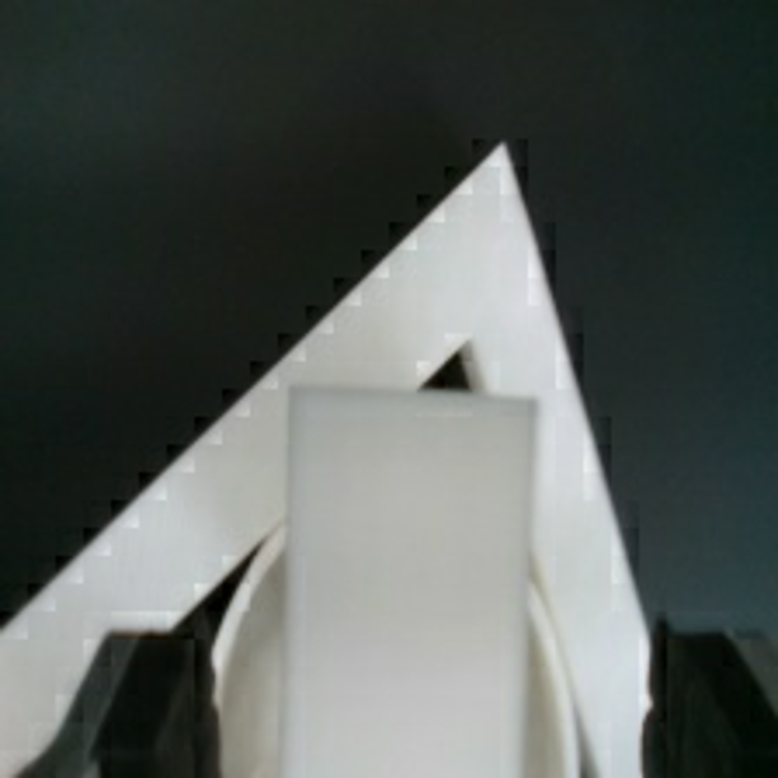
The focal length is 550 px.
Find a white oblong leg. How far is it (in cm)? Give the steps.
Position in the image: (411, 557)
Edges: (284, 583), (527, 586)
Size in the image = sqrt((527 - 284)**2 + (586 - 583)**2) = 243 px
True size ~ 4.5 cm
Distance from the camera = focal length * true size / size in the image = 550 * 4.5 / 243 = 10.2 cm
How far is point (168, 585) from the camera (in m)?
0.136
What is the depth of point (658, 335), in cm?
17.1
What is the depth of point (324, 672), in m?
0.101
